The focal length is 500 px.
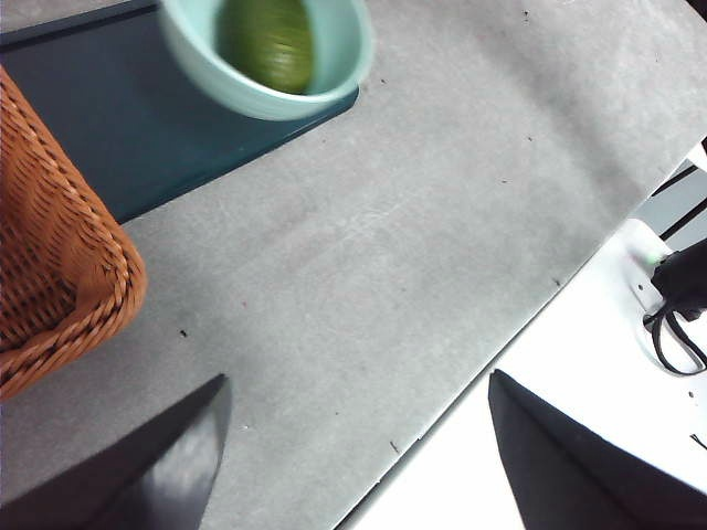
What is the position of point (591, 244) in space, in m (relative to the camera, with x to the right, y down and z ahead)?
(0.223, -0.020, 0.488)

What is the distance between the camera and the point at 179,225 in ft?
1.142

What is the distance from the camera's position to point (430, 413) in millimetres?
357

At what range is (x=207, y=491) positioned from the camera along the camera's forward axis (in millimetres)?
108

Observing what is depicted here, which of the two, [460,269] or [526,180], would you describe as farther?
[526,180]

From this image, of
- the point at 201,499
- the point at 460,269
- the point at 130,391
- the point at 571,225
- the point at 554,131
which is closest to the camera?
the point at 201,499

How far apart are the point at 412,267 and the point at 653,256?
0.911 ft

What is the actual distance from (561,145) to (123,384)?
471 millimetres

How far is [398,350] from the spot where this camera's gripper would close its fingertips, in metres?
0.249

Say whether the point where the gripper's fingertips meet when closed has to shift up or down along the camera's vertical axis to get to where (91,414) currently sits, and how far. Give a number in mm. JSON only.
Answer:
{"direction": "down", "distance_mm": 54}

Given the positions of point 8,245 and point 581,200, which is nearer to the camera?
point 8,245

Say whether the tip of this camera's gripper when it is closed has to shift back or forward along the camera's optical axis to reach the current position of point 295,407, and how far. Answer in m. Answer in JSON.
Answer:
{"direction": "forward", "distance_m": 0.203}

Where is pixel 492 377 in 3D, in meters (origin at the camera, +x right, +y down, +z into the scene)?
(0.031, 0.027, 0.119)

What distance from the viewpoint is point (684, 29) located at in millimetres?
760

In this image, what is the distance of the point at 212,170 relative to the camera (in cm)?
37.3

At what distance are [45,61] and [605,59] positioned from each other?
2.018ft

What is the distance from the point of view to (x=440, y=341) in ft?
1.261

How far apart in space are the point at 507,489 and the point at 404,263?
0.589ft

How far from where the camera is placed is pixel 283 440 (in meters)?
0.316

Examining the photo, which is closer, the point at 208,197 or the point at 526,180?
the point at 208,197

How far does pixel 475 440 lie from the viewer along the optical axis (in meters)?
0.360

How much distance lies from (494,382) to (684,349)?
1.474 feet

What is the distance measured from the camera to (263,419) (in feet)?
1.038

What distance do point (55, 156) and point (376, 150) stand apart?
24.9 centimetres

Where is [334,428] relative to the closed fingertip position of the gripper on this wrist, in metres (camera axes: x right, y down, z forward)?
(-0.019, 0.077, 0.206)

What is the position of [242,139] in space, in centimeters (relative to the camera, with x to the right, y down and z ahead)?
(-9.4, -9.9, 39.4)

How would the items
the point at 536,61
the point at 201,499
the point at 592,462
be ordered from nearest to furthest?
the point at 592,462, the point at 201,499, the point at 536,61
